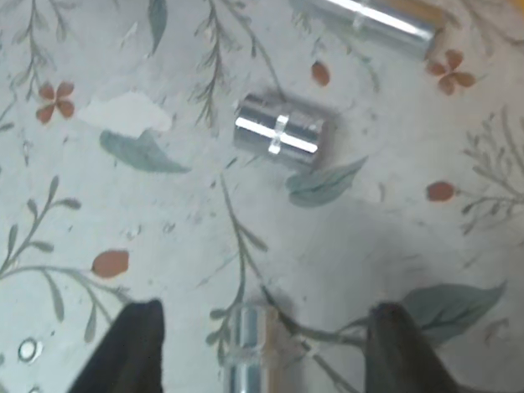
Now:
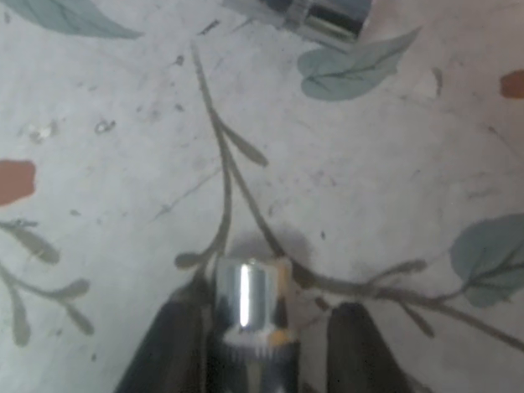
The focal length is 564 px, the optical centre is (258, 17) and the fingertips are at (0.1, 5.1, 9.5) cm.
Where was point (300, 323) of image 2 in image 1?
[288, 355]
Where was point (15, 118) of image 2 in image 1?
[118, 224]
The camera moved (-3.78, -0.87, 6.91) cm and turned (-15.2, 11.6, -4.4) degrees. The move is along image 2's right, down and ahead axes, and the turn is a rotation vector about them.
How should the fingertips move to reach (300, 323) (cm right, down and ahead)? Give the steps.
Match in image 1: (288, 355)
Lens distortion: small
With the camera's turn undone = (288, 355) rotated by (15.2, -11.6, 4.4) degrees = (157, 176)
Parallax in y = 176 − 323 = -147 px
Pixels from centre = 176 − 17 = 159 px
Depth = (focal length × move down − pixels from centre × move ahead) ÷ parallax = (564 × (-0.87) − 159 × 6.91) ÷ (-147) = (-490.68 − 1098.69) ÷ (-147) = -1589.37 ÷ (-147) = 10.8 cm
Right of the camera ≈ 0.8 cm
Down from the camera ≈ 5.5 cm
From the fingertips = (right, down, depth) − fingertips = (0.8, 5.5, 10.8) − (0.1, 5.1, 9.5) = (0.7, 0.4, 1.3) cm
Between the fingers? maybe
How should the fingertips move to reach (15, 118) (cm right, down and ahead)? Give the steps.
Match in image 1: (118, 224)
Lens distortion: small, but non-square pixels can throw off triangulation
Depth ≈ 10.5 cm
Right of the camera = (x − centre x) × depth ÷ focal length = (15 − 258) × 10.5 ÷ 564 = -4.5 cm
Down from the camera = (y − centre y) × depth ÷ focal length = (118 − 17) × 10.5 ÷ 564 = 1.9 cm
From the fingertips = (right, down, depth) − fingertips = (-4.5, 1.9, 10.5) − (0.1, 5.1, 9.5) = (-4.6, -3.2, 1.0) cm
Between the fingers? no
